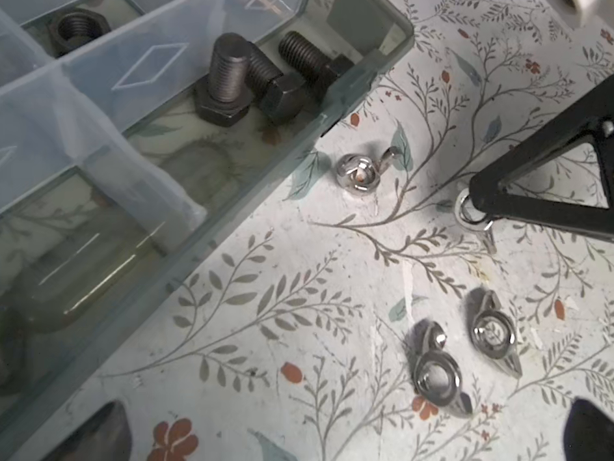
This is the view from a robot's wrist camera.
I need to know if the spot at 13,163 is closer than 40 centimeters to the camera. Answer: Yes.
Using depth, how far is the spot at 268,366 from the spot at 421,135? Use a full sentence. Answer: Measured point to point, the spot at 268,366 and the spot at 421,135 are 14.8 centimeters apart.
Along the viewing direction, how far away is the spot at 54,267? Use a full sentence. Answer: The photo places the spot at 54,267 at a depth of 17.1 centimeters.
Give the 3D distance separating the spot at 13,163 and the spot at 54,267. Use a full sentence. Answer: The distance from the spot at 13,163 to the spot at 54,267 is 3.9 centimeters.
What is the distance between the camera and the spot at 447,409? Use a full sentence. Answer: In camera coordinates, the spot at 447,409 has a depth of 19.4 centimeters.
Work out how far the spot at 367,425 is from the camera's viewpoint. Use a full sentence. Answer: The depth of the spot at 367,425 is 18.7 centimeters.
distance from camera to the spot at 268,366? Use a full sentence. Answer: The depth of the spot at 268,366 is 18.3 centimeters.
